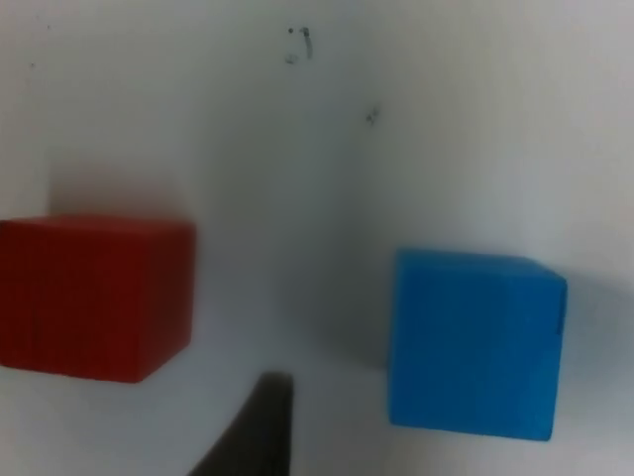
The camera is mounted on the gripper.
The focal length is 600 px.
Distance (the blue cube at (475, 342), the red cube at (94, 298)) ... 120 millimeters
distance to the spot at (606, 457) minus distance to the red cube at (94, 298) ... 36 millimeters
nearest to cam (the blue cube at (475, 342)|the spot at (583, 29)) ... the blue cube at (475, 342)
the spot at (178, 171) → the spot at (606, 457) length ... 197 millimeters
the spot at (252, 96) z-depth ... 233 millimeters
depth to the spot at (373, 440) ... 240 millimeters
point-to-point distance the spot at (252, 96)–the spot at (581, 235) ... 133 millimeters
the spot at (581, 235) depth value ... 223 millimeters
